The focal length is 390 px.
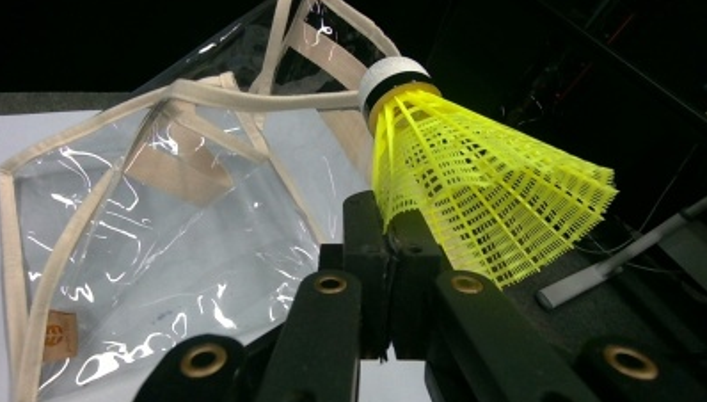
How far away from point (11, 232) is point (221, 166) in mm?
173

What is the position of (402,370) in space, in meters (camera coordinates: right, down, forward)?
(0.042, 0.145, 0.331)

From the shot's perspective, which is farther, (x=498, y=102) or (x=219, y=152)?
(x=498, y=102)

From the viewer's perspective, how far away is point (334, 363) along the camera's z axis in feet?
0.173

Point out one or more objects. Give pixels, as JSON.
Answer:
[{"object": "yellow shuttlecock", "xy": [473, 185]}]

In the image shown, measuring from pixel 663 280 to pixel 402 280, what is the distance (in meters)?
1.976

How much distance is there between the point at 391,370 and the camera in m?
0.328

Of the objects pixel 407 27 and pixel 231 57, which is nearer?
pixel 231 57

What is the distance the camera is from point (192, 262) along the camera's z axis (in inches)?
13.08

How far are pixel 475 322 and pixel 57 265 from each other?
0.277 meters

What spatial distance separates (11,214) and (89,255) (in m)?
0.072

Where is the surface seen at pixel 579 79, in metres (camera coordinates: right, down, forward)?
(0.936, -0.504, 1.609)

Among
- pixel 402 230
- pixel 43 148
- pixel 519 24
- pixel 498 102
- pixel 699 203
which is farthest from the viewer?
pixel 498 102

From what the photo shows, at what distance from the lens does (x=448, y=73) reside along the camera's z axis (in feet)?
4.751

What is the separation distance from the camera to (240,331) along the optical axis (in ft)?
1.008

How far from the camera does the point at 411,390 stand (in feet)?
1.057

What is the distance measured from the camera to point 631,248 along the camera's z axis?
1361 mm

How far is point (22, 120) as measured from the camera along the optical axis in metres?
0.367
